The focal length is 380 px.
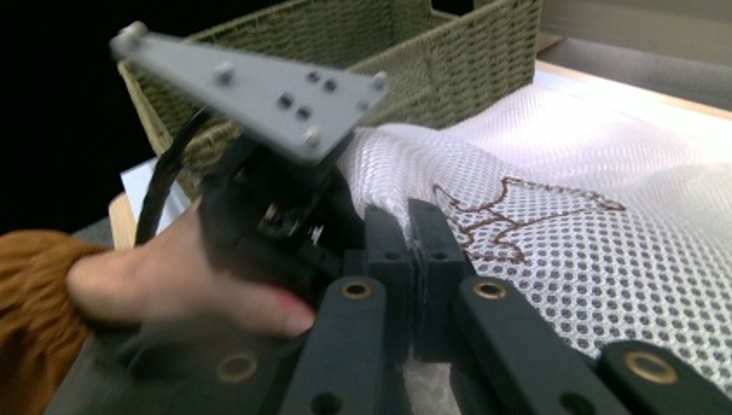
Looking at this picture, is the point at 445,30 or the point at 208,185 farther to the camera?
the point at 445,30

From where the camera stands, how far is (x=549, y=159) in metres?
0.321

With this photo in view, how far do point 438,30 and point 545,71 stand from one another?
0.196 m

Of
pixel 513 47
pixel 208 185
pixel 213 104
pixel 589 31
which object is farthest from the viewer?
pixel 589 31

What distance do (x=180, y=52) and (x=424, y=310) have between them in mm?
111

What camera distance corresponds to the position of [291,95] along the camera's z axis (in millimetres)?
129

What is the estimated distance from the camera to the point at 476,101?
0.382 metres

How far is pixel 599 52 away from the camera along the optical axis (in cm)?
149.5

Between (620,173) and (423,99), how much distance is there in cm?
17.1

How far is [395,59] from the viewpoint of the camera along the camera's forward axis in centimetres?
30.9

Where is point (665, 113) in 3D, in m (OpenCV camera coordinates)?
(0.278, -0.088, 0.346)

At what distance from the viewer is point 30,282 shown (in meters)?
0.207

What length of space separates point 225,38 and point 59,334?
365mm

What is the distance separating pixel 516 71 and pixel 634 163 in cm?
15.5

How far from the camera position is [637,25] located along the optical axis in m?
1.358

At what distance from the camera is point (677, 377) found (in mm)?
51

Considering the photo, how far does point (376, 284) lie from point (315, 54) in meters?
0.507

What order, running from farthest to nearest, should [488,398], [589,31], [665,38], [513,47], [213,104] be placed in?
[589,31], [665,38], [513,47], [213,104], [488,398]

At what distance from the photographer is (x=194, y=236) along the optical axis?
0.179 meters

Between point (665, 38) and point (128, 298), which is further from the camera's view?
point (665, 38)

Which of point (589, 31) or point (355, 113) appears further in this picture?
point (589, 31)

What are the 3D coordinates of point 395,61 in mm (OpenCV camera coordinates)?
(24, -121, 309)

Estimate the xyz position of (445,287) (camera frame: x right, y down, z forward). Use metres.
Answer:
(0.017, 0.017, 0.079)
